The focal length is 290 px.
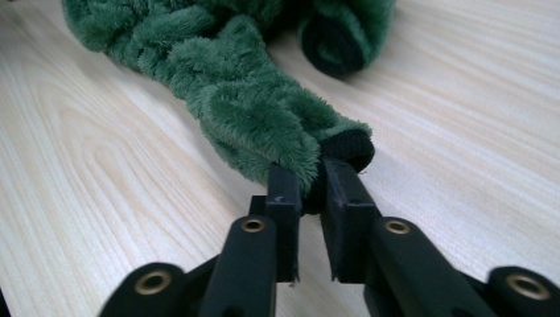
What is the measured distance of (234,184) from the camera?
0.148 meters

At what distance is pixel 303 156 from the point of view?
90 millimetres

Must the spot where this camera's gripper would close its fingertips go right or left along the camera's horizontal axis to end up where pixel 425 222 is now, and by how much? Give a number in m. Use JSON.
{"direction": "right", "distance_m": 0.056}

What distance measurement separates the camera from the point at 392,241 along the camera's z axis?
62mm

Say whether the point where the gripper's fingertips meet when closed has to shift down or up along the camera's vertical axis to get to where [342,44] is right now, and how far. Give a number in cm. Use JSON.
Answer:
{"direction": "up", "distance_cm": 6.9}

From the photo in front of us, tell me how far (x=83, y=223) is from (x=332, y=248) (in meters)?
0.136

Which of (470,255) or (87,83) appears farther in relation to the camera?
(87,83)

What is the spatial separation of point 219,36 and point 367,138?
0.375 ft

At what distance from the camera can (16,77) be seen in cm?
22.3

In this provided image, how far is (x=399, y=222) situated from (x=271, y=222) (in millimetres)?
31

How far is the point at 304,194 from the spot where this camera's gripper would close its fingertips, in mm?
25

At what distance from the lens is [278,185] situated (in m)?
0.080

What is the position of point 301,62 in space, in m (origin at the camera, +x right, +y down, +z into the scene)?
(0.014, -0.062, 0.187)

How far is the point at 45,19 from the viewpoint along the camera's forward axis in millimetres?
262

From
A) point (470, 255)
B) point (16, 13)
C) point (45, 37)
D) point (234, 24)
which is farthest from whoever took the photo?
point (16, 13)

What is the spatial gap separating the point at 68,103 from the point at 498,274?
24.4 cm

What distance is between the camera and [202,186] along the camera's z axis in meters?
0.150

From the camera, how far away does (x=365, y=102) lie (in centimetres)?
16.4

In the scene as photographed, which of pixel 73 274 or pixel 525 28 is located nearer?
pixel 73 274

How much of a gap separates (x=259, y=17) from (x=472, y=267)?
0.170m

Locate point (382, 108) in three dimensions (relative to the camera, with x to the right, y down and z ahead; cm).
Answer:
(5.7, -2.8, 16.0)

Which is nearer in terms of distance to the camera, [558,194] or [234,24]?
[558,194]

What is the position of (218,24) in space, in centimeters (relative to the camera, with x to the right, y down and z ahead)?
(-3.7, -8.1, 17.3)

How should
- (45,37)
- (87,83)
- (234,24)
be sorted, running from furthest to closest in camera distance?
1. (45,37)
2. (87,83)
3. (234,24)

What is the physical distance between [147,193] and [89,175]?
0.042 meters

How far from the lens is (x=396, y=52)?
0.180 meters

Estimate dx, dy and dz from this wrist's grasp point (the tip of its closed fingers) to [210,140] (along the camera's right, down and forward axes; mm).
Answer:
(-39, -14, 13)
